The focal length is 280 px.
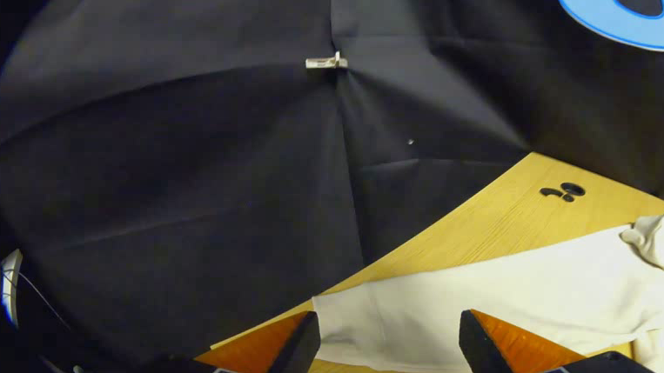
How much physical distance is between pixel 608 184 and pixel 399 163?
51.0 cm

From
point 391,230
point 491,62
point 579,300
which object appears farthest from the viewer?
point 391,230

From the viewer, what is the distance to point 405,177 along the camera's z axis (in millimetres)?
674

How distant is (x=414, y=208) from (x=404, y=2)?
0.60m

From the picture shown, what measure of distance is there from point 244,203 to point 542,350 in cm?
60.2

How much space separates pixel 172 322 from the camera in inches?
22.41

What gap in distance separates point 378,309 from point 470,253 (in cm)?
14.8

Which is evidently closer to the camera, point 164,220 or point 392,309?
point 392,309

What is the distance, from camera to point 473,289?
0.791 feet

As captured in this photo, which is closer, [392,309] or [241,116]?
[392,309]

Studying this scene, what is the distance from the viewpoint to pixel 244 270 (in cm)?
64.1

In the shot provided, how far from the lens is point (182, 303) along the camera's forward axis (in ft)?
1.90

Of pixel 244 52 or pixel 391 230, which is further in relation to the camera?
pixel 391 230

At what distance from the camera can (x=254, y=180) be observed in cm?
59.9

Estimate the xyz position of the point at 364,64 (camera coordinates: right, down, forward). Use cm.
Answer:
(6.3, -32.3, 59.2)

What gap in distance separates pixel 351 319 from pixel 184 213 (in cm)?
46.6

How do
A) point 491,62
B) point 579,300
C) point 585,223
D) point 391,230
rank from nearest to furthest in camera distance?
point 579,300 → point 585,223 → point 491,62 → point 391,230

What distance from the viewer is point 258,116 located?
0.56 meters

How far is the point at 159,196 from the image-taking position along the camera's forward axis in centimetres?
51.0

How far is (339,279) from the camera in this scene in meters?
0.78

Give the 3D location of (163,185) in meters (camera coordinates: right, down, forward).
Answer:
(-0.357, -0.004, 0.507)

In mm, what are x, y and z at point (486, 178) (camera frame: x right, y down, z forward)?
(385, -25, 624)

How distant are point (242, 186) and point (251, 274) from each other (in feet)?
0.83
